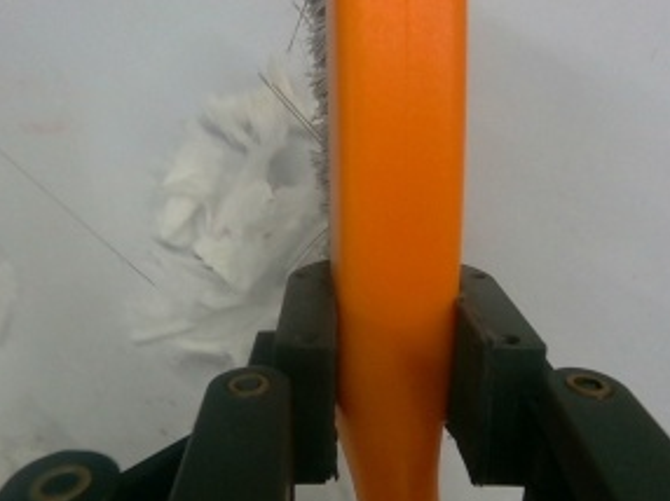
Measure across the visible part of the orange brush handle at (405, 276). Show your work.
True size ≈ 2.2 cm
Edge pixels: (333, 276), (457, 276)
Size in the image = 457 - 333 = 124 px
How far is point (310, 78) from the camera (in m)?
0.21
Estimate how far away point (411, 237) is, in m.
0.09
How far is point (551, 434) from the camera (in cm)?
6.8
